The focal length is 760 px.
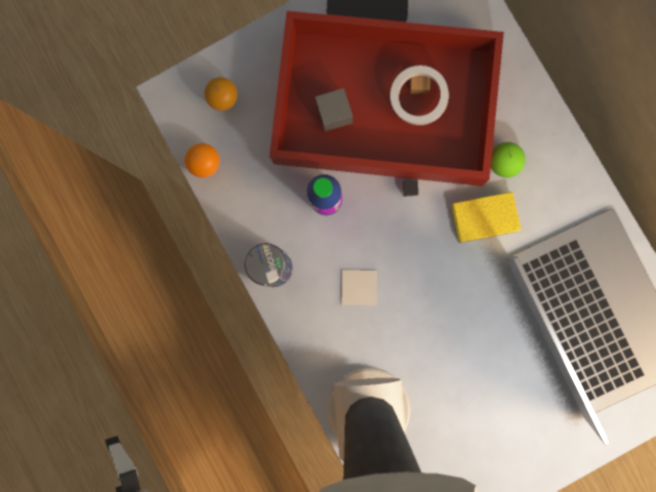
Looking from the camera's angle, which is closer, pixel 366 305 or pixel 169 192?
pixel 366 305

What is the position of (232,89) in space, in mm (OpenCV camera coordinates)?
(-171, -278, 1360)

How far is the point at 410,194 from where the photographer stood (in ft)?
4.446

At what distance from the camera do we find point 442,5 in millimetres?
1405

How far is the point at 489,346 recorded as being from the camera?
1356 millimetres

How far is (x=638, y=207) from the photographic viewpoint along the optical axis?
178.3 centimetres

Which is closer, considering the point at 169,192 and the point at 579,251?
the point at 579,251

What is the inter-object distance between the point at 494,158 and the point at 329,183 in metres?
0.308

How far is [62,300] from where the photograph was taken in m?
2.000

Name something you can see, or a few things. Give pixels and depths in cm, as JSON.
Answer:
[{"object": "laptop", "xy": [592, 311], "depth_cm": 134.2}, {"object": "jar", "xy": [268, 265], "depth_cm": 123.9}, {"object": "tile", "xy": [360, 287], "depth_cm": 136.6}, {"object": "sponge", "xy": [485, 216], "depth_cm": 134.0}]

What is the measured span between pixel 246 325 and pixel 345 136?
75.5 cm

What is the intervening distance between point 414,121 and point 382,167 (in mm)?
108

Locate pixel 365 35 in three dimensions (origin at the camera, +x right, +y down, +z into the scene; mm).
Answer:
(68, -380, 1379)

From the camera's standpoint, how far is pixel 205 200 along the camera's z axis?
1.393 metres

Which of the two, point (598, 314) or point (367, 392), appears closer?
point (367, 392)

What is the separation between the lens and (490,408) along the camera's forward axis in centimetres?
134.8

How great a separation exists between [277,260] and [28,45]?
1228 millimetres

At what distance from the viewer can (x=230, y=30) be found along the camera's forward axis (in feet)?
6.690
